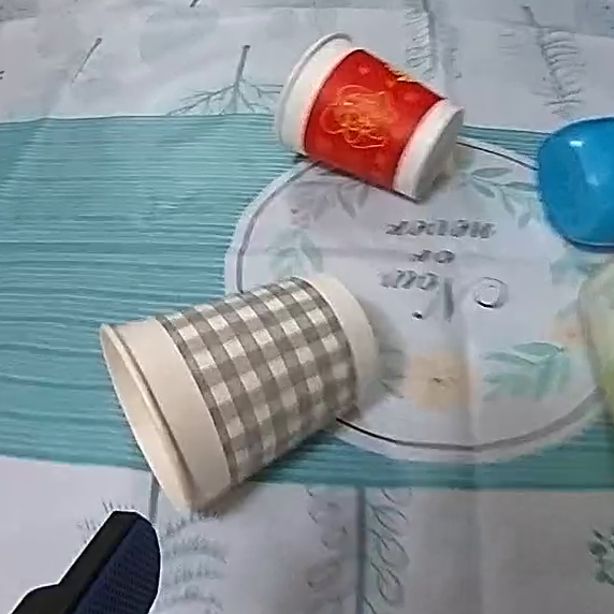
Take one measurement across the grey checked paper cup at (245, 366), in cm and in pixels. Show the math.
Actual size ≈ 5.8 cm
Endpoints: (223, 298), (277, 460)
Size in pixels = √((277 − 223)² + (460 − 298)²) = 171 px
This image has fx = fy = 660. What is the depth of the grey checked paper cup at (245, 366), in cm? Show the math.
Depth = focal length × actual size ÷ size in pixels = 660 × 5.8 ÷ 171 = 22.4 cm
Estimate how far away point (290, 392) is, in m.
0.216
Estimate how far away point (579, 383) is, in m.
0.282
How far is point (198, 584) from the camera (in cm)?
22.2
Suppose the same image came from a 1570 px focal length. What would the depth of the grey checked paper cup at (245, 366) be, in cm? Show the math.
Depth = focal length × actual size ÷ size in pixels = 1570 × 5.8 ÷ 171 = 53.3 cm
